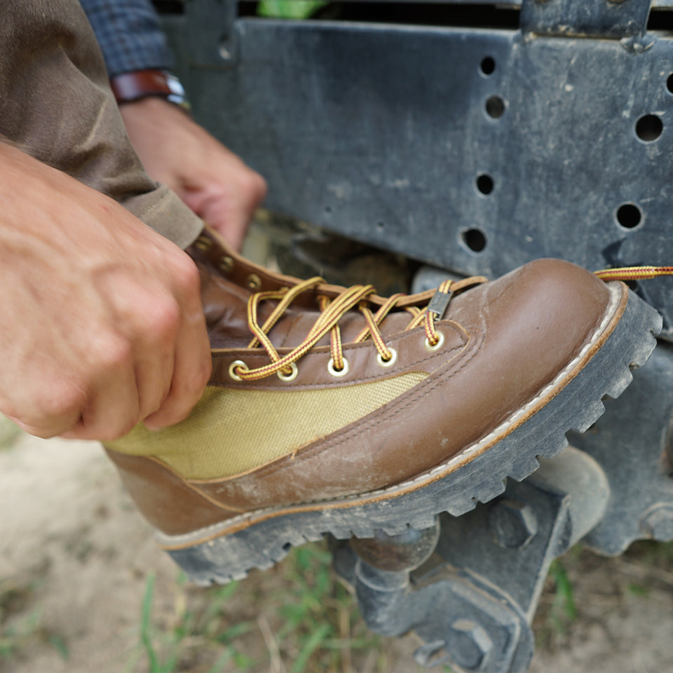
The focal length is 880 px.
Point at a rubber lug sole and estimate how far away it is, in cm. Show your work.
Pixel: (438, 491)
Endpoints: (196, 582), (655, 344)
Apparent span = √((655 - 196)² + (582 - 344)²) = 517 px
Actual span ≈ 27.1 cm
Depth = focal length · actual span / apparent span = 880 · 27.1 / 517 = 46.1 cm
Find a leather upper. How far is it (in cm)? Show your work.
Pixel: (416, 420)
Endpoints: (122, 470), (623, 305)
Apparent span = √((623 - 122)² + (470 - 305)²) = 527 px
Actual span ≈ 27.8 cm
Depth = focal length · actual span / apparent span = 880 · 27.8 / 527 = 46.4 cm
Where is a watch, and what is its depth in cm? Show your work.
Pixel: (148, 87)
Endpoints: (110, 83), (184, 90)
Apparent span = √((184 - 110)² + (90 - 83)²) = 74 px
Actual span ≈ 5.2 cm
Depth = focal length · actual span / apparent span = 880 · 5.2 / 74 = 61.8 cm
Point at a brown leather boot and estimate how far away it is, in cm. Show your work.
Pixel: (371, 404)
Endpoints: (123, 479), (657, 315)
Apparent span = √((657 - 123)² + (479 - 315)²) = 559 px
Actual span ≈ 30.5 cm
Depth = focal length · actual span / apparent span = 880 · 30.5 / 559 = 48.0 cm
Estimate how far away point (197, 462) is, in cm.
51.0
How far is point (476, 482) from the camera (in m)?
0.457
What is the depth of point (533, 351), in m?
0.441
